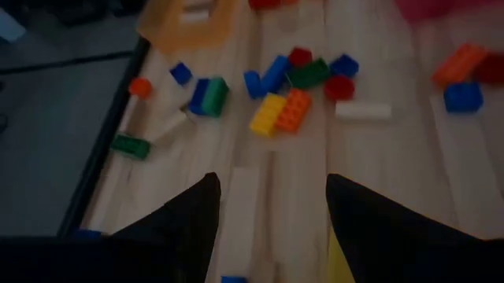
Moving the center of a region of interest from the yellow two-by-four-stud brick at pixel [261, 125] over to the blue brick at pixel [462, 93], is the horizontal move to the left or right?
right
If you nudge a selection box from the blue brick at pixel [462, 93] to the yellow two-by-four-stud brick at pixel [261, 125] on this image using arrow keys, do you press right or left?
left
